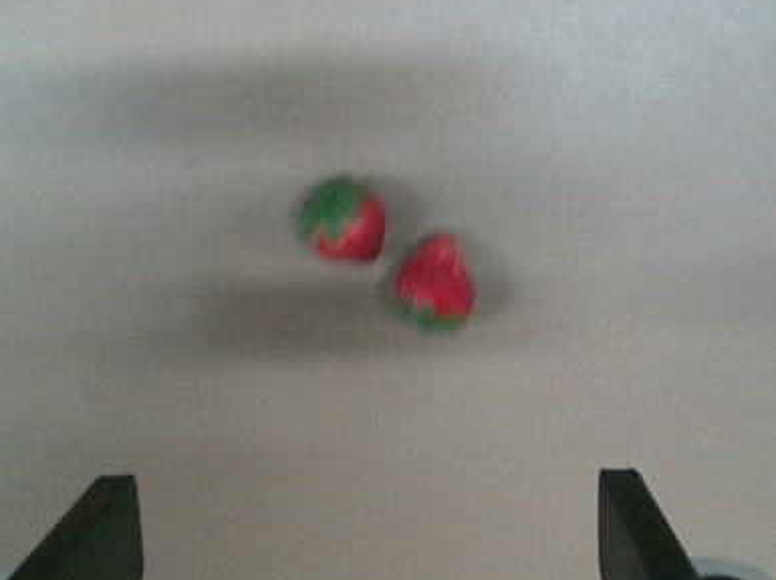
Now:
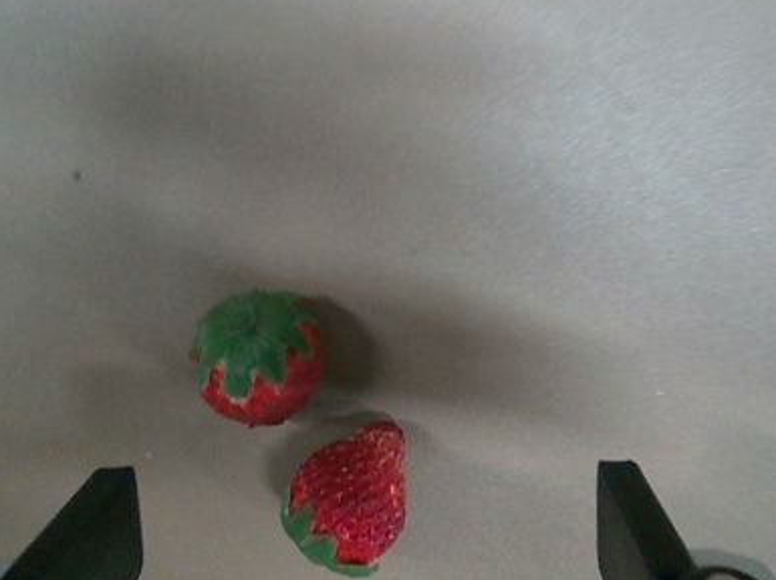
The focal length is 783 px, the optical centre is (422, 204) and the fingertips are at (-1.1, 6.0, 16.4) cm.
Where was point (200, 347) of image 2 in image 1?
[303, 226]
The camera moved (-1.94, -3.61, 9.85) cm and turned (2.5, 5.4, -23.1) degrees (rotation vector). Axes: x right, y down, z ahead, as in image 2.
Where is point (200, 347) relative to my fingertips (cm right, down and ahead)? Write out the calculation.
Match in image 1: (303, 226)
Lens distortion: small
With the camera's turn undone = (303, 226) rotated by (-2.5, -5.4, 23.1) degrees = (222, 196)
Parallax in y = 196 − 347 = -151 px
Pixels from centre = 196 − 204 = -8 px
Depth = (focal length × move down − pixels from centre × move ahead) ÷ parallax = (783 × (-3.61) − (-8) × 9.85) ÷ (-151) = (-2826.63 − (-78.8)) ÷ (-151) = -2747.83 ÷ (-151) = 18.2 cm
Right of the camera = (x − centre x) × depth ÷ focal length = (200 − 422) × 18.2 ÷ 783 = -5.2 cm
Down from the camera = (y − centre y) × depth ÷ focal length = (347 − 204) × 18.2 ÷ 783 = 3.3 cm
Offset = (right, down, depth) − fingertips = (-5.2, 3.3, 18.2) − (-1.1, 6.0, 16.4) = (-4.1, -2.7, 1.8) cm
Would closing now pinch that exact spot? no
